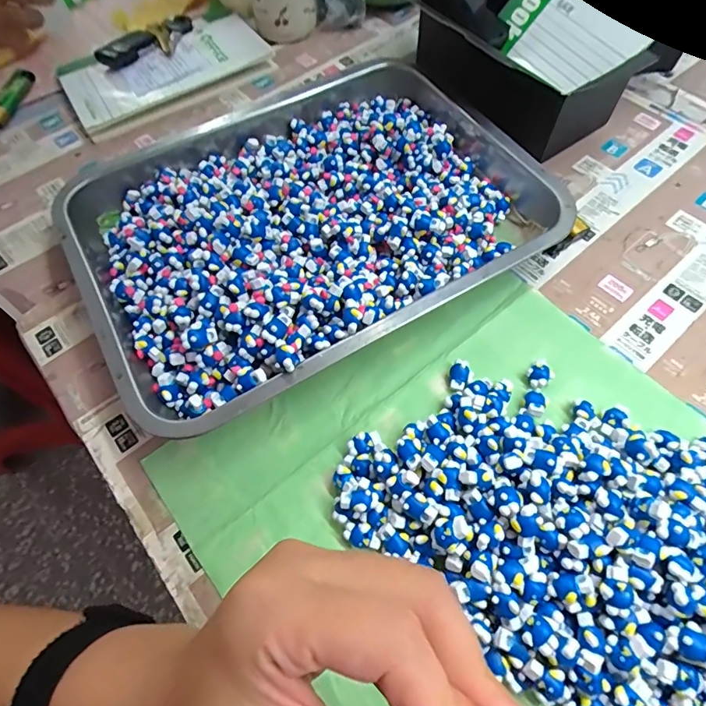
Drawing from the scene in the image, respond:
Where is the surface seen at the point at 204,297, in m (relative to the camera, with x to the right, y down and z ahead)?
(-0.101, -0.038, 0.309)

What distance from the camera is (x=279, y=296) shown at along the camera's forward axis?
0.973ft

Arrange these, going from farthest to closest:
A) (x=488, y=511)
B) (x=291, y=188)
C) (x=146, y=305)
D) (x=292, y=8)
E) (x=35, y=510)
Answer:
(x=35, y=510) → (x=292, y=8) → (x=291, y=188) → (x=146, y=305) → (x=488, y=511)

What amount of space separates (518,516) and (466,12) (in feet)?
1.36

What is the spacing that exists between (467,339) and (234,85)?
0.34m

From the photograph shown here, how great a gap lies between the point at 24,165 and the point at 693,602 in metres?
0.60

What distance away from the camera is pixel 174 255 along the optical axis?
325mm

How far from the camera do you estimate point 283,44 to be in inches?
18.80

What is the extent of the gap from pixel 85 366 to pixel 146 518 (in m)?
0.13

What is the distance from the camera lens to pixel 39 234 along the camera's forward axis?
0.39 metres

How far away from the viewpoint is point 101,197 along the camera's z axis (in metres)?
0.38

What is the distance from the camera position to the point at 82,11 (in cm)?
52.2

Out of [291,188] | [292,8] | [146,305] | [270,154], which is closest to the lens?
[146,305]

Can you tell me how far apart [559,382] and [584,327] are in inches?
2.09

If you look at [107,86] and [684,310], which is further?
[107,86]

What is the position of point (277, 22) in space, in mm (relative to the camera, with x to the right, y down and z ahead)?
(-77, -337, 462)

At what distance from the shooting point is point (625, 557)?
234mm

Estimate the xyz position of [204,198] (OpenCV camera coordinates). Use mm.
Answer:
(-115, -120, 353)

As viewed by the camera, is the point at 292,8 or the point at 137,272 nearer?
the point at 137,272

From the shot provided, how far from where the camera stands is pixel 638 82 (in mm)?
468

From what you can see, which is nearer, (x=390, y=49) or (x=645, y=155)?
(x=645, y=155)

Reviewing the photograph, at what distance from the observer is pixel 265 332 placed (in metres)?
0.28

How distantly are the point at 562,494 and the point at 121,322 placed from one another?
309mm
